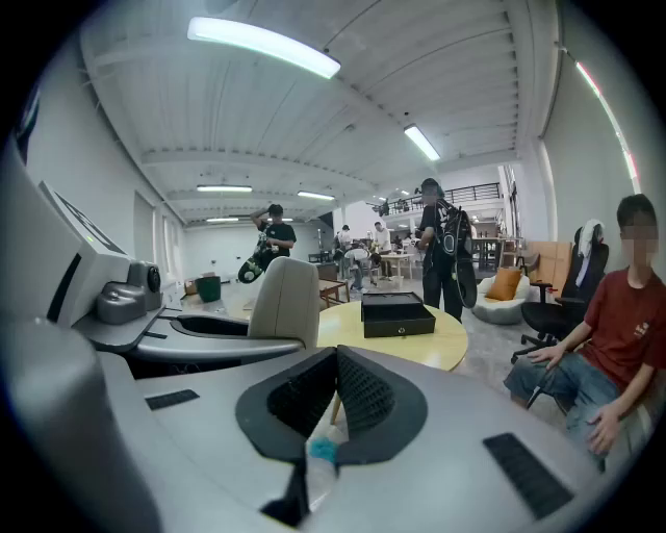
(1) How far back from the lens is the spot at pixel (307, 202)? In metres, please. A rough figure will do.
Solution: 4.78 metres
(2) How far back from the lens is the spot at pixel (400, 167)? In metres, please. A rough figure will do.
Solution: 3.36 metres
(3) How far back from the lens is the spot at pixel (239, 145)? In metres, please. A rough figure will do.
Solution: 2.01 metres
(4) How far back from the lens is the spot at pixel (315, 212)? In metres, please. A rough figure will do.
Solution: 5.11 metres
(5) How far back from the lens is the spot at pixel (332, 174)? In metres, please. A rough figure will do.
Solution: 3.56 metres
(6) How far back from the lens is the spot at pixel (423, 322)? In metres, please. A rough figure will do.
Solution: 0.49 metres
